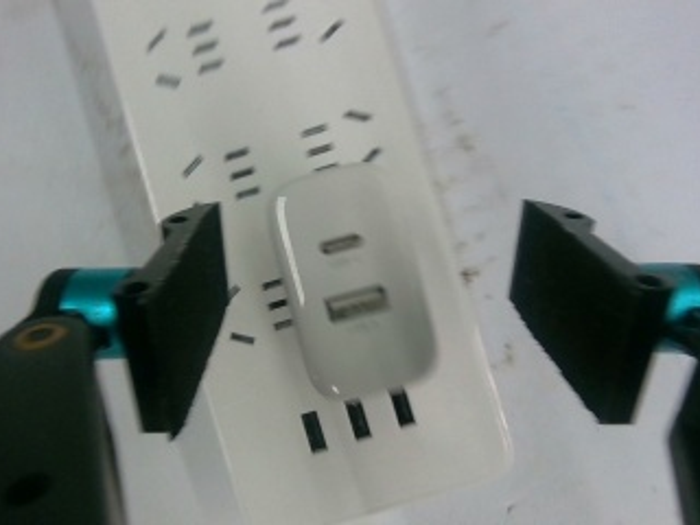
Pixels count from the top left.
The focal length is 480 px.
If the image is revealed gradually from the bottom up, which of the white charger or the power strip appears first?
the white charger
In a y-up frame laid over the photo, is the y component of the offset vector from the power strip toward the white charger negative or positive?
negative
